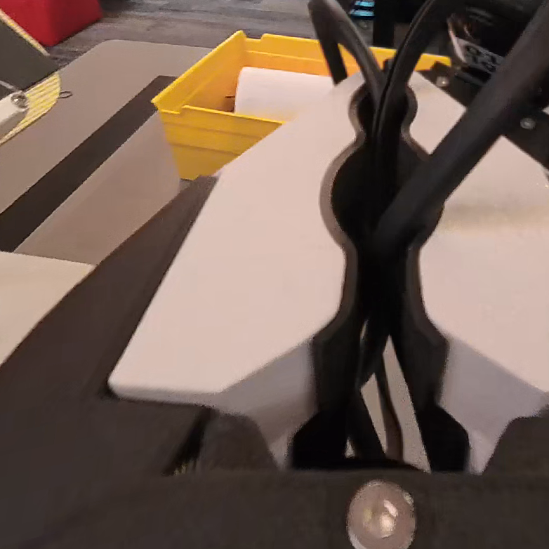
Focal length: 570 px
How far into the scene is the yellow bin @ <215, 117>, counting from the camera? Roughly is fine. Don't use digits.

Five hundred fifty-nine millimetres.

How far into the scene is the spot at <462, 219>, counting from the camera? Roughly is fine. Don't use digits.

Eighty-three millimetres.

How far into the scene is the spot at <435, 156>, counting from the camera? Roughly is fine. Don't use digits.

Eighty-one millimetres.

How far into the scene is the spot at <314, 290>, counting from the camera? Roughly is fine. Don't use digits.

Seventy-eight millimetres.

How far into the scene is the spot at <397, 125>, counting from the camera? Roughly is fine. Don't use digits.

One hundred nine millimetres.

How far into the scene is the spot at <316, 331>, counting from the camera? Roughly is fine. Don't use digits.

Seventy-four millimetres.

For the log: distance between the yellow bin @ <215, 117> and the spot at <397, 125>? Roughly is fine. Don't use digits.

Four hundred seventy-five millimetres.

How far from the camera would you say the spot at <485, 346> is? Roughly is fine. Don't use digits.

Sixty-nine millimetres.

